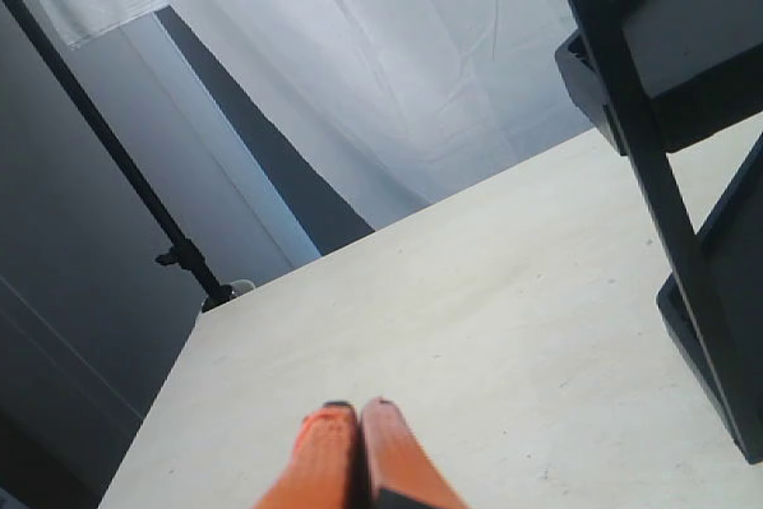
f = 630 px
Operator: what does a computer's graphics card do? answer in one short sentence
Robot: it renders the images and video that get shown on the screen.
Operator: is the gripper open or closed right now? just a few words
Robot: closed, or very nearly
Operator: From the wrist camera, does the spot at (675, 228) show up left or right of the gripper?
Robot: right
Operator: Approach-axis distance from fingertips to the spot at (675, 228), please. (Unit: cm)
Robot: 13.6 centimetres
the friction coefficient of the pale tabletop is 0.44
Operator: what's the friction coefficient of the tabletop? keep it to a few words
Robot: it's 0.44
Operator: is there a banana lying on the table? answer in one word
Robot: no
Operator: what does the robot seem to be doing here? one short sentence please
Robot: it's hard to tell, but the gripper seems to be hovering over a mostly bare table next to a black rack-like frame.
